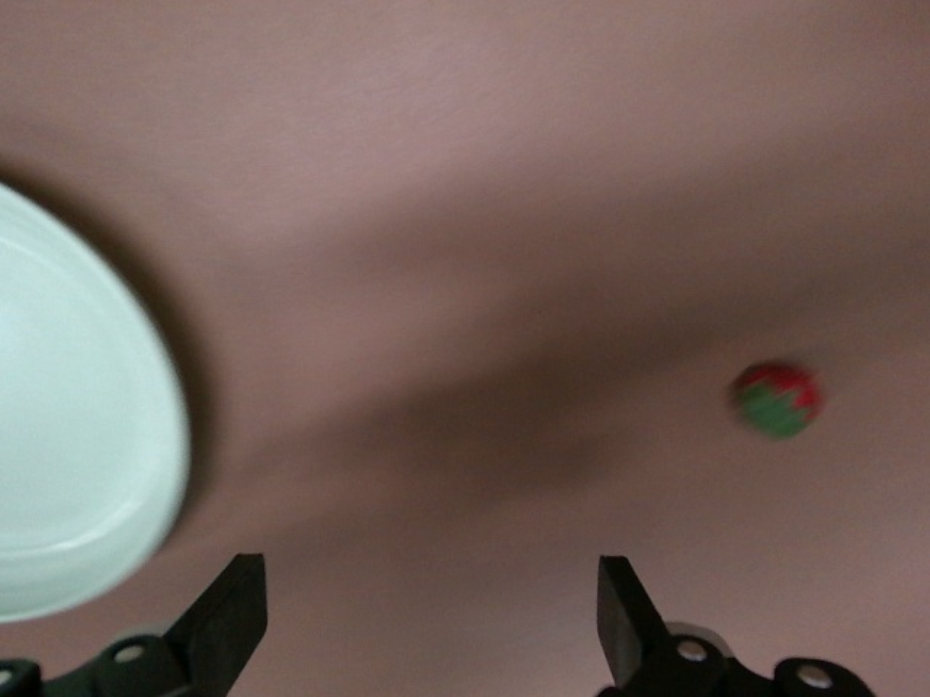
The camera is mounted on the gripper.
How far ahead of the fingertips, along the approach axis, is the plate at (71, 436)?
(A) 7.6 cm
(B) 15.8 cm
(A)
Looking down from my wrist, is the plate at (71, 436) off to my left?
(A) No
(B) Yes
(B)
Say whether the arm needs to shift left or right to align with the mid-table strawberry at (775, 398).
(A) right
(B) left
(A)
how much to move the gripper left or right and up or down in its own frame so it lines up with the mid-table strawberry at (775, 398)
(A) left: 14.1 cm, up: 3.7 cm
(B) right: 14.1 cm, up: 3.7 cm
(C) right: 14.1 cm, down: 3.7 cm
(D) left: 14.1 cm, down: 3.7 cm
(B)
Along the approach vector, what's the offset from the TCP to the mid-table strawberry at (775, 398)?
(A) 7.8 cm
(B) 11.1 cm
(A)
